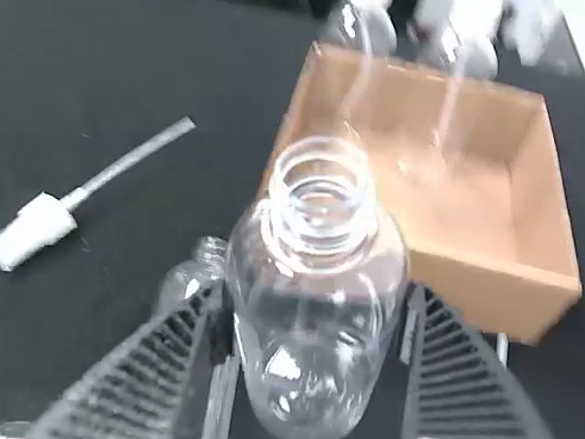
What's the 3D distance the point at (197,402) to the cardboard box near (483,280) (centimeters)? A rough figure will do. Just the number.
18
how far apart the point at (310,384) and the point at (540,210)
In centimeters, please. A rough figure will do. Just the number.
21
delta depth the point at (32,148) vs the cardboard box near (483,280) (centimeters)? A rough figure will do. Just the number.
6
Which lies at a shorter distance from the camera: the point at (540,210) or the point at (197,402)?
point at (197,402)
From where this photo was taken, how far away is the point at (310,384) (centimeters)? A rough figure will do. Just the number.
13
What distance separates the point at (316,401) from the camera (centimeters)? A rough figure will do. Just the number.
14
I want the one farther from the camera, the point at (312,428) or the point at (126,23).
point at (126,23)
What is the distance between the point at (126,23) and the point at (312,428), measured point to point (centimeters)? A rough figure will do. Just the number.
34
